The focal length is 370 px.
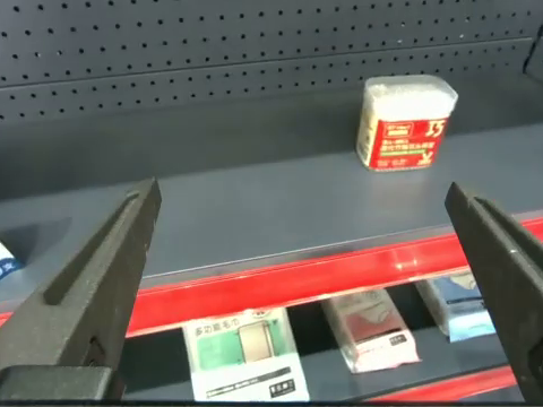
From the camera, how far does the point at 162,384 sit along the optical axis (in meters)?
0.650

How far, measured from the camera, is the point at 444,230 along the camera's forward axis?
330 millimetres

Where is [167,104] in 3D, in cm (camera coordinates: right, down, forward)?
(-14.6, -13.9, 52.7)

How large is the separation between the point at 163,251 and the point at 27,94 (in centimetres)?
32.7

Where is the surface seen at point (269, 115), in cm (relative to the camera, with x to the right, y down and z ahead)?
(-0.3, -11.7, 50.2)

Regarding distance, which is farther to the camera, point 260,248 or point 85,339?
point 260,248

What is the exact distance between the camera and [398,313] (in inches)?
26.48

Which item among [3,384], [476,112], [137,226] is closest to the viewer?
[3,384]

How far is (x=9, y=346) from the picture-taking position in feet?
0.226

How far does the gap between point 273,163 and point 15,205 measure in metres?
0.276

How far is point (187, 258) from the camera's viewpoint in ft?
1.064

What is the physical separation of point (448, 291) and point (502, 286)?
0.680m

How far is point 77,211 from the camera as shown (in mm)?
379

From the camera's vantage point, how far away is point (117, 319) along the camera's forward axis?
0.093 metres

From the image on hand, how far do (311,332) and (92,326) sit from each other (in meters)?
0.657

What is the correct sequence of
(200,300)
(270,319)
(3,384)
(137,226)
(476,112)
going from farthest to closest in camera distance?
1. (270,319)
2. (476,112)
3. (200,300)
4. (137,226)
5. (3,384)

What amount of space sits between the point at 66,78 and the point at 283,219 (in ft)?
1.162

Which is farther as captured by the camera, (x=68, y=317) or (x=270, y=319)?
(x=270, y=319)

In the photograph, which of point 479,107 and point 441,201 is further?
point 479,107

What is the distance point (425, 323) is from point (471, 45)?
485mm

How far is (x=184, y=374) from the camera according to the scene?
0.659 meters

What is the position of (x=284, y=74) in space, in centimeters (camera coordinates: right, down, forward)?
(1.8, -18.3, 52.8)

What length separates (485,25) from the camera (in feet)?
1.753
